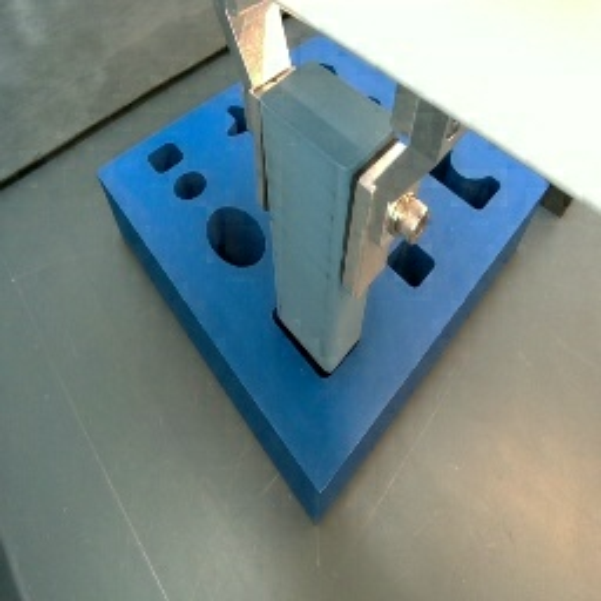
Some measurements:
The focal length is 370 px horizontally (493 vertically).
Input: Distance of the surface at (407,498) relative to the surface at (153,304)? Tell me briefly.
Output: Just about 20 cm.
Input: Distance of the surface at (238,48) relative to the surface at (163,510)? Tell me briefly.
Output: Just about 18 cm.
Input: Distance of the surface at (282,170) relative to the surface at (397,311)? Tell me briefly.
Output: Just about 10 cm.
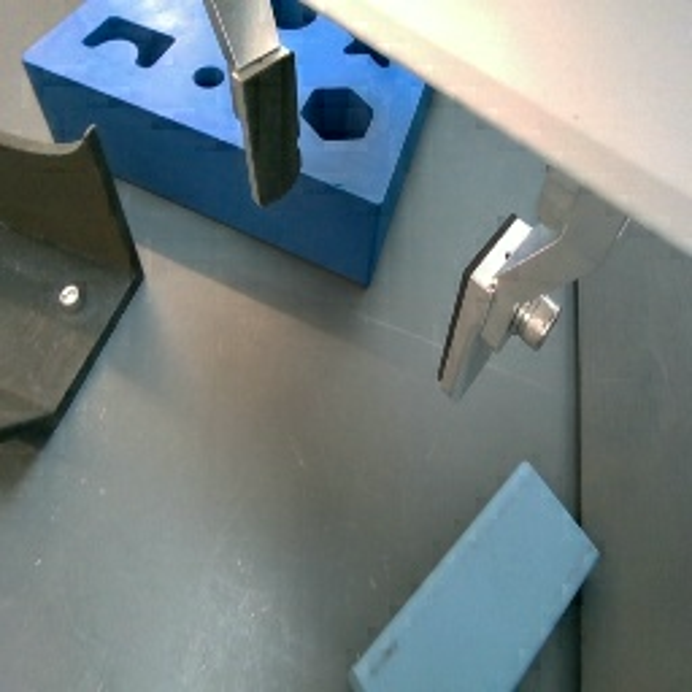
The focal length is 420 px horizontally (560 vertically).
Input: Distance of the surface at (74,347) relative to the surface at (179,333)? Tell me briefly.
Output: Just about 5 cm.
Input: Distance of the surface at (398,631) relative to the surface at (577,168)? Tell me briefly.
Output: Just about 13 cm.
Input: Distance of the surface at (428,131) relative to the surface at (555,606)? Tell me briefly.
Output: Just about 26 cm.
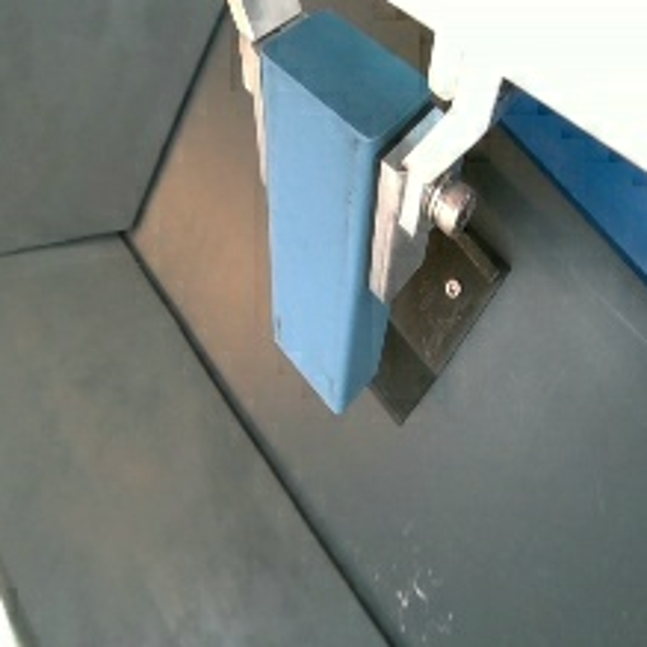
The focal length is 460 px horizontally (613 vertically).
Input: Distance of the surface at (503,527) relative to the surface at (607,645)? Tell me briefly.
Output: Just about 8 cm.
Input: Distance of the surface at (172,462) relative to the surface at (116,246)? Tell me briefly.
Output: Just about 19 cm.
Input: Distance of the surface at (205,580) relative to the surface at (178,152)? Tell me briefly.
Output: Just about 29 cm.
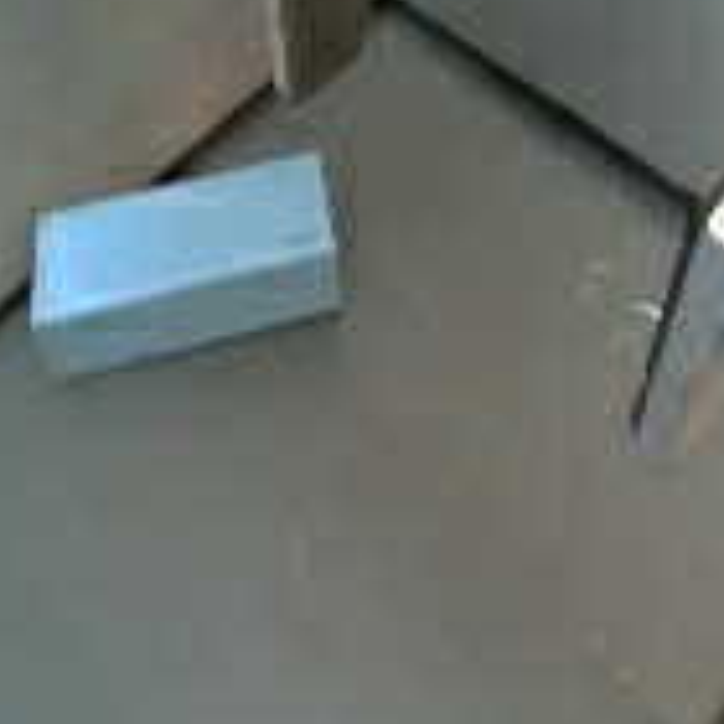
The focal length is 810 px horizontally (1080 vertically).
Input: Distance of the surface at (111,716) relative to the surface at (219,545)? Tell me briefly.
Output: Just about 5 cm.
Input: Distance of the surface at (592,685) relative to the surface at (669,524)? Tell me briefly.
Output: Just about 5 cm.
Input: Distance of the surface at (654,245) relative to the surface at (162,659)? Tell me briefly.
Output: Just about 20 cm.
